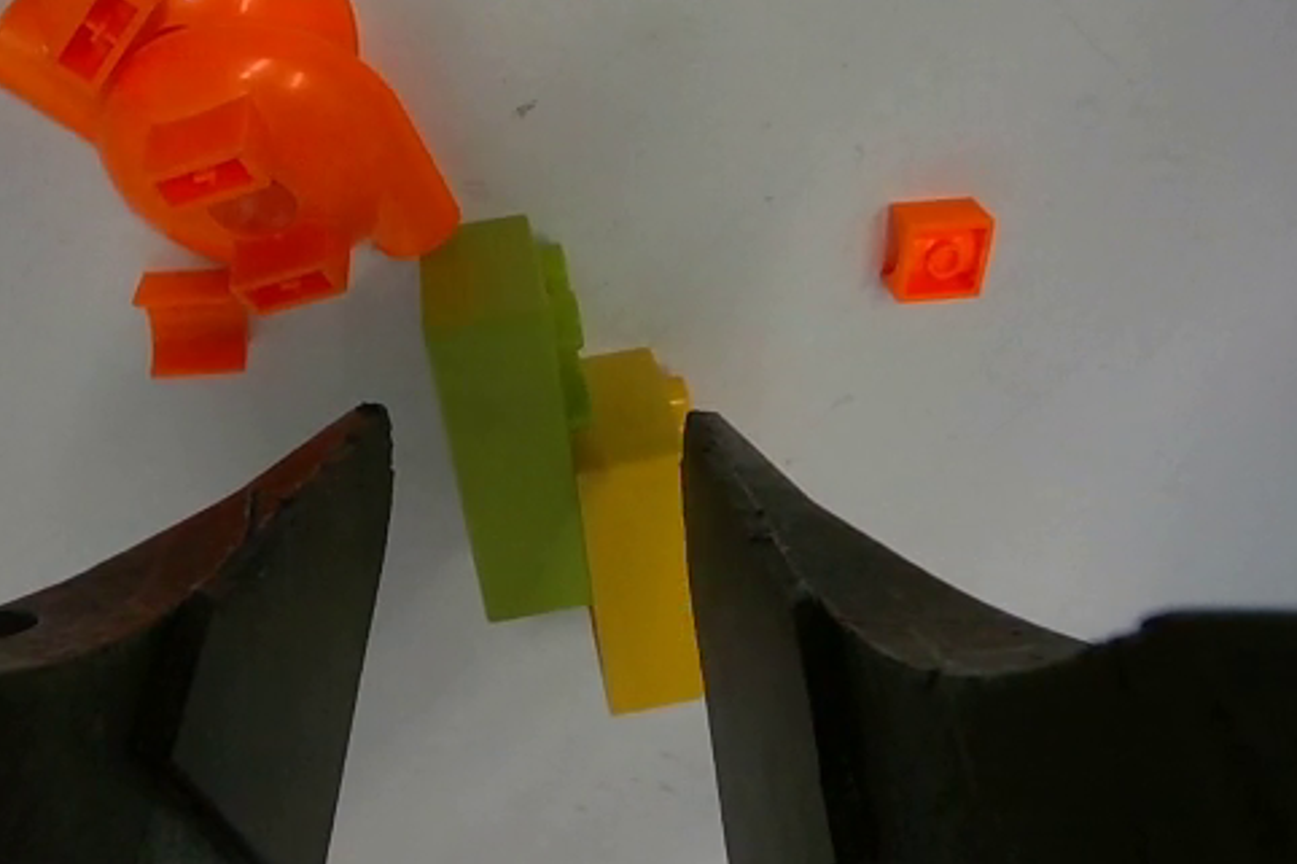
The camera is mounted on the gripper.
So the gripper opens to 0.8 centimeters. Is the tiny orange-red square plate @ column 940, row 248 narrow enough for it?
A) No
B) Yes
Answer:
A
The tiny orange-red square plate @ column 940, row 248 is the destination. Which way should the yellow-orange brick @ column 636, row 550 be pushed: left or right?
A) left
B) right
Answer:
B
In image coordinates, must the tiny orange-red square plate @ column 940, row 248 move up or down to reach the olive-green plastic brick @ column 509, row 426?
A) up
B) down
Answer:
B
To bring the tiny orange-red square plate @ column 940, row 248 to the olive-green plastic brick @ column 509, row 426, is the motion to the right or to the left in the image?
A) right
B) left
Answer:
B
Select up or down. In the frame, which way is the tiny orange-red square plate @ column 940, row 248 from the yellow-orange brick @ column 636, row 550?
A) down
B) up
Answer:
B
